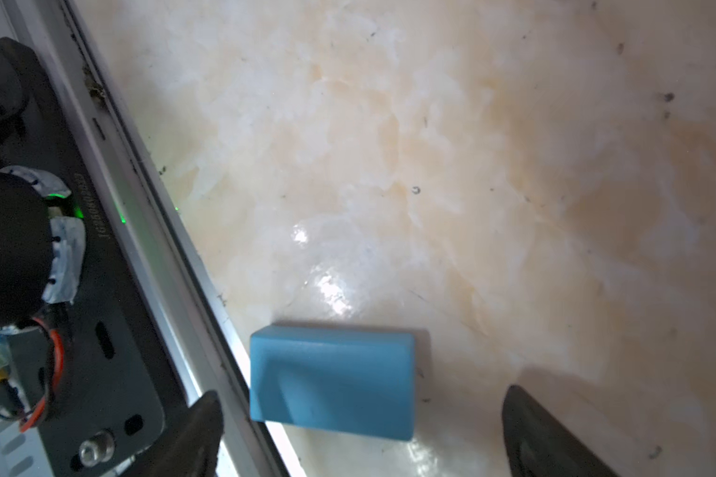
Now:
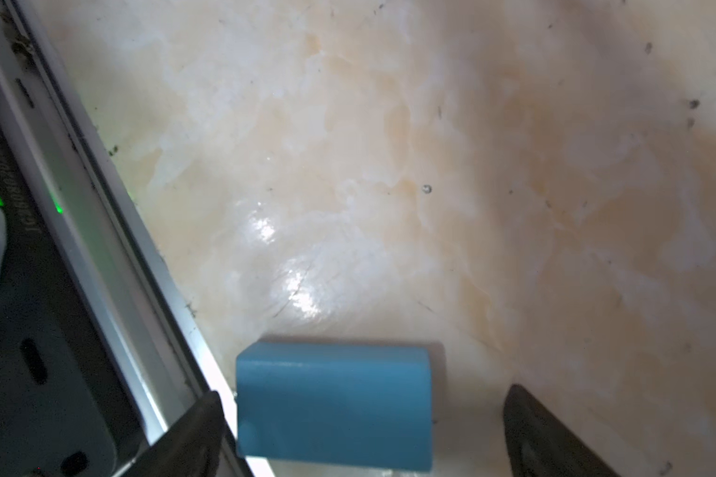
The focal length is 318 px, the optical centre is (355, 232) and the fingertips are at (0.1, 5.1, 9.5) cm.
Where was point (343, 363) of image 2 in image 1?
[340, 343]
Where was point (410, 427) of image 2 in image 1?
[395, 402]
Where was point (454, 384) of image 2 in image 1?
[443, 367]
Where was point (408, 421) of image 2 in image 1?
[393, 397]
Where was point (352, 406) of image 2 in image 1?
[346, 380]
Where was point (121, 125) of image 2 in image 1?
[168, 149]
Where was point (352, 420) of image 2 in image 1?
[347, 393]
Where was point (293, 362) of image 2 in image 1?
[299, 341]
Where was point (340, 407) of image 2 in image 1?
[336, 381]
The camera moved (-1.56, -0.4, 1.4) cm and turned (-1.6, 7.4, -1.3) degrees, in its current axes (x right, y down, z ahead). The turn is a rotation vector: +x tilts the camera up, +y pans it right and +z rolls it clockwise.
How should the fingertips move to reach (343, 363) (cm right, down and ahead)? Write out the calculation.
In image 1: (340, 343)
Lens distortion: small
With the camera's turn undone = (340, 343) rotated by (1.6, -7.4, 1.3) degrees = (296, 334)
Shift in x = 296 - 343 = -47 px
Pixels from centre = 296 - 355 = -59 px
Depth = (focal length * move right - pixels from centre * move ahead) / shift = (318 * (-1.56) - (-59) * 1.4) / (-47) = (-496.08 - (-82.6)) / (-47) = -413.48 / (-47) = 8.8 cm
Right of the camera ~ -0.3 cm
Down from the camera ~ 3.4 cm
From the fingertips = (right, down, depth) - fingertips = (-0.3, 3.4, 8.8) - (0.1, 5.1, 9.5) = (-0.4, -1.7, -0.7) cm
Between the fingers? no
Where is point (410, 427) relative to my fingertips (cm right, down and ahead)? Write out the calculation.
In image 1: (395, 402)
Lens distortion: small
With the camera's turn undone = (395, 402) rotated by (1.6, -7.4, 1.3) degrees = (350, 390)
Shift in x = 350 - 410 = -60 px
Pixels from centre = 350 - 355 = -5 px
Depth = (focal length * move right - pixels from centre * move ahead) / shift = (318 * (-1.56) - (-5) * 1.4) / (-60) = (-496.08 - (-7)) / (-60) = -489.08 / (-60) = 8.2 cm
Right of the camera ~ 1.4 cm
Down from the camera ~ 4.7 cm
From the fingertips = (right, down, depth) - fingertips = (1.4, 4.7, 8.2) - (0.1, 5.1, 9.5) = (1.3, -0.4, -1.3) cm
Between the fingers? yes
